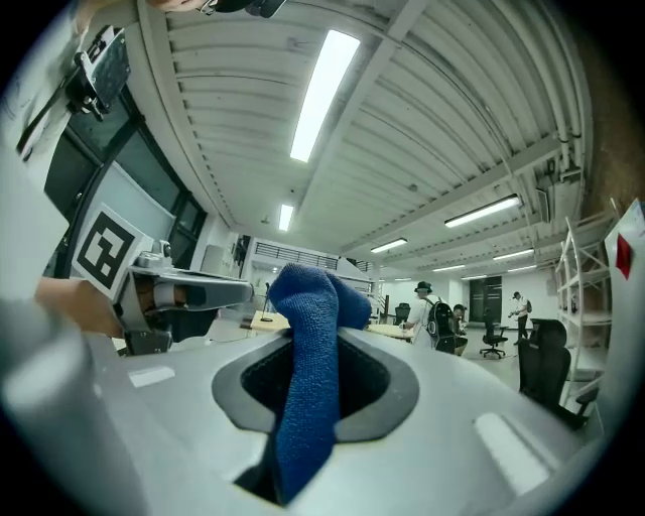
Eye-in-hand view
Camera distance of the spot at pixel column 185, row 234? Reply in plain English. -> Close to 2.41 metres.
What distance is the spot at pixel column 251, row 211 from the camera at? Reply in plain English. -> Maybe 3.32 metres.
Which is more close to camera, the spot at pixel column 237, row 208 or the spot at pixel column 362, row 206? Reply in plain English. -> Should be the spot at pixel column 362, row 206.
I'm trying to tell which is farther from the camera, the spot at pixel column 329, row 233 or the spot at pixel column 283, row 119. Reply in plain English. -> The spot at pixel column 329, row 233 sits farther back.
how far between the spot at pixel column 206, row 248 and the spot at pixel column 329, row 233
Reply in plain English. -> approx 3.04 metres
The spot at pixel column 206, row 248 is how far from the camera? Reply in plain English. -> Roughly 2.83 metres.
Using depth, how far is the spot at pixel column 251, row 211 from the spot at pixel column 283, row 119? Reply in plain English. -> That's roughly 2.48 metres.
